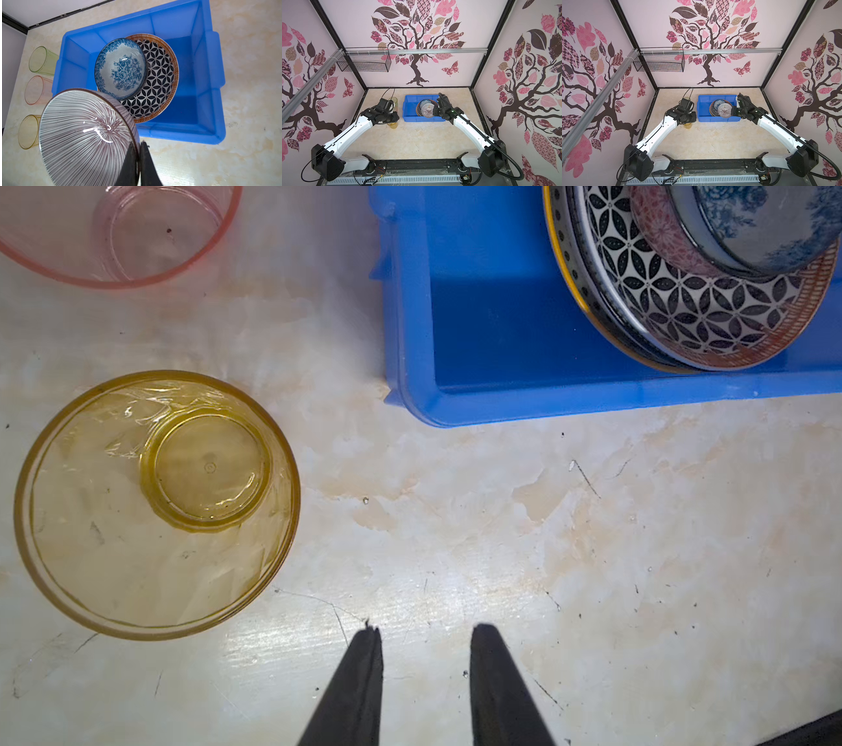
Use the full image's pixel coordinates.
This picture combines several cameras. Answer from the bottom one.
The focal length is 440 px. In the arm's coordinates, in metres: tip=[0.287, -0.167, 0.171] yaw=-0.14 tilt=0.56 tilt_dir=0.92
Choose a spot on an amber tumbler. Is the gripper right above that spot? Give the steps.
Amber tumbler: at (157, 502)
Where the gripper would land: (333, 511)
Gap right in the picture ~ -0.088 m
Gap up in the picture ~ 0.011 m
Picture right, in the arm's axes = (cos(yaw), sin(yaw)) = (cos(-0.14), sin(-0.14)) = (0.990, -0.140)
Picture up, in the arm's axes = (-sin(yaw), cos(yaw)) = (0.140, 0.990)
Move = gap right * picture right + gap up * picture up = -0.088 * (0.990, -0.140) + 0.011 * (0.140, 0.990) = (-0.086, 0.023) m
Target = tip + move = (0.287, -0.167) + (-0.086, 0.023) = (0.201, -0.144) m
Length of the move = sqrt((-0.086)**2 + 0.023**2) = 0.089 m
Lined up (within 0.02 m)? 0.089 >= 0.02, so no
